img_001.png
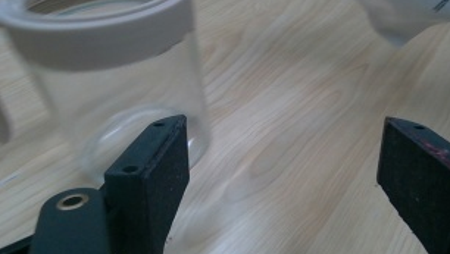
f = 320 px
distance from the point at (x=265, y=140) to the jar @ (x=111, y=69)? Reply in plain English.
The distance from the point at (x=265, y=140) to the jar @ (x=111, y=69) is 4 inches.
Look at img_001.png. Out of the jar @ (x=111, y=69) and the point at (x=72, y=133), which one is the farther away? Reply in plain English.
Seen from the camera, of the jar @ (x=111, y=69) and the point at (x=72, y=133) the further one is the point at (x=72, y=133).
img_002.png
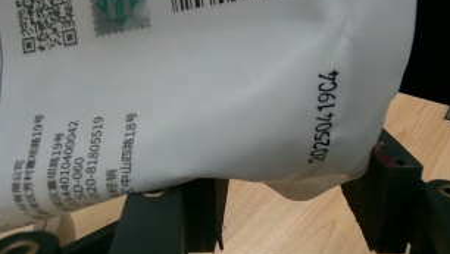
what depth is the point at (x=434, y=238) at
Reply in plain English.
The point at (x=434, y=238) has a depth from the camera of 2 inches.
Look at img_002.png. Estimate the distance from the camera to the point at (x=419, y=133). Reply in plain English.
The camera's distance to the point at (x=419, y=133) comes out to 12 inches.
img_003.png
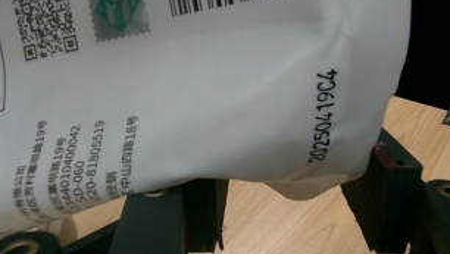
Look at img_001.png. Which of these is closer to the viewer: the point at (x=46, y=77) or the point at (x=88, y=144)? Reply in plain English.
Depth-wise, of the point at (x=46, y=77) and the point at (x=88, y=144), the nearer is the point at (x=46, y=77).
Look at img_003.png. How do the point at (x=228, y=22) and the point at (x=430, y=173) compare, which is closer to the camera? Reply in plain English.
The nearer to the camera, of the point at (x=228, y=22) and the point at (x=430, y=173), is the point at (x=228, y=22).
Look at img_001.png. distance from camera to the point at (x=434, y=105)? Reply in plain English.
The point at (x=434, y=105) lies at roughly 8 inches from the camera.
